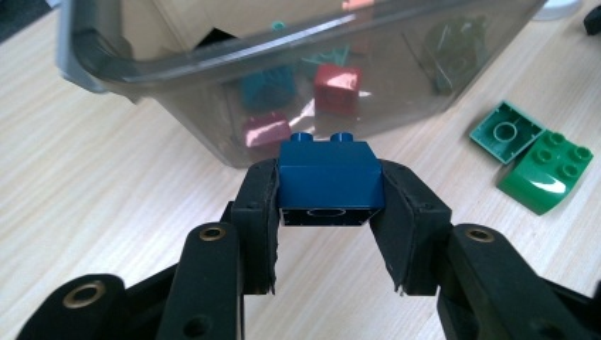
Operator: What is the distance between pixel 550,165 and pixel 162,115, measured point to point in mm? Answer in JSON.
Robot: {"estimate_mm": 291}
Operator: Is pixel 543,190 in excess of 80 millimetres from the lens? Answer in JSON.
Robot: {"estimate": true}
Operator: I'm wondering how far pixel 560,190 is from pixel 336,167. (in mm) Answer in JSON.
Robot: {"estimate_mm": 182}
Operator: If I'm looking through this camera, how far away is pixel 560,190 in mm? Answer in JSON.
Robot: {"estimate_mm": 192}
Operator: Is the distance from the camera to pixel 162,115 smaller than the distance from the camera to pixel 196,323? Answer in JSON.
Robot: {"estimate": false}
